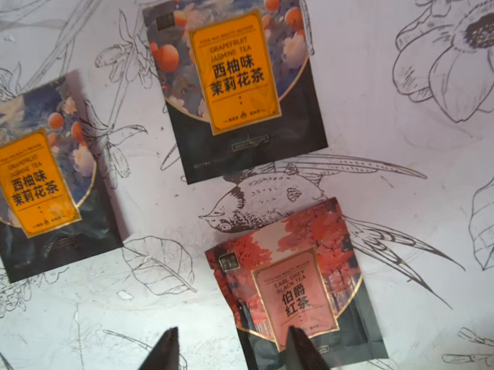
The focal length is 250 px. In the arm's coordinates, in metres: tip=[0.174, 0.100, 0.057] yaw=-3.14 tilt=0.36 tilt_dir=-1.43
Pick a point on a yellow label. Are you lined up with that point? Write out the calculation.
Yellow label: pixel (230, 51)
Spot straight below the gripper: (238, 288)
Offset right in the picture ≈ -0.005 m
Offset up in the picture ≈ 0.119 m
Picture right, in the arm's axes = (cos(yaw), sin(yaw)) = (cos(-3.14), sin(-3.14)) = (-1.000, -0.002)
Picture up, in the arm's axes = (-sin(yaw), cos(yaw)) = (0.002, -1.000)
Move = offset right × picture right + offset up × picture up = -0.005 × (-1.000, -0.002) + 0.119 × (0.002, -1.000) = (0.005, -0.119) m
New position = tip + move = (0.174, 0.100) + (0.005, -0.119) = (0.179, -0.019) m
Distance to move = √(0.005² + (-0.119)²) = 0.119 m
Lined up (within 0.02 m)? 0.119 ≥ 0.02, so no
